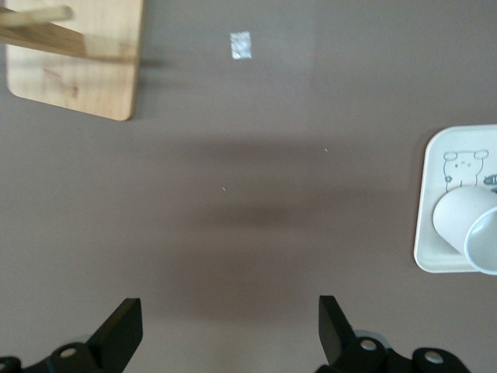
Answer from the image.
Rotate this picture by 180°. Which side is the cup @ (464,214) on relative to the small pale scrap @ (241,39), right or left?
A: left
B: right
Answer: A
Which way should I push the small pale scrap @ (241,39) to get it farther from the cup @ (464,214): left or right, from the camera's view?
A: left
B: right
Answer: A
